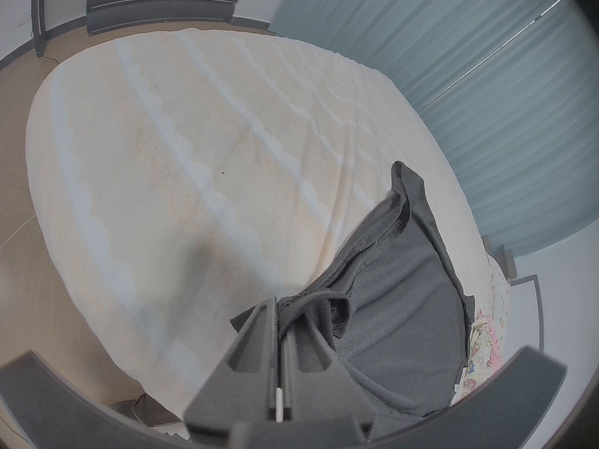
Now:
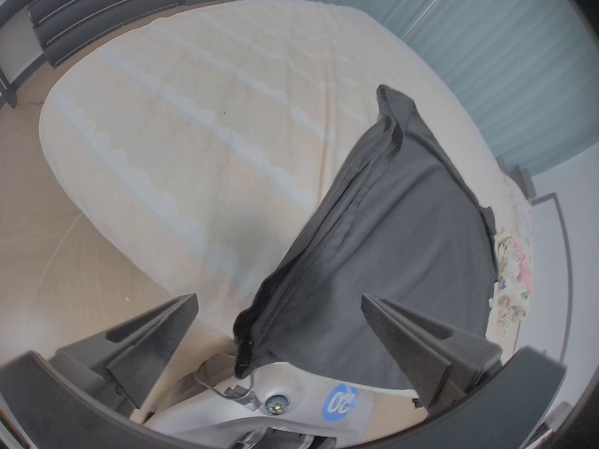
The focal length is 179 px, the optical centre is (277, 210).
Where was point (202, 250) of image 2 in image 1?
[158, 345]
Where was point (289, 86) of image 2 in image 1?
[305, 153]
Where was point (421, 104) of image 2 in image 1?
[426, 185]
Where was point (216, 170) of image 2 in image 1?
[193, 251]
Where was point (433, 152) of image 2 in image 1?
[432, 240]
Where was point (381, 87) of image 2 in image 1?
[397, 163]
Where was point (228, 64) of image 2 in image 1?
[245, 108]
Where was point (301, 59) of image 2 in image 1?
[324, 121]
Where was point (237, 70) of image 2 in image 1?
[253, 118]
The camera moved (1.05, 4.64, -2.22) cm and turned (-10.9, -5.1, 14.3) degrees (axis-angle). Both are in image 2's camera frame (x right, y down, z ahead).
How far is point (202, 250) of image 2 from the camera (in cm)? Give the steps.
Match in image 1: (158, 345)
Lens distortion: too large to triangulate
Estimated depth: about 11.5 cm
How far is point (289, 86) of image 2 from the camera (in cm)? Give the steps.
Match in image 1: (305, 153)
Lens distortion: too large to triangulate
Estimated depth: about 18.1 cm
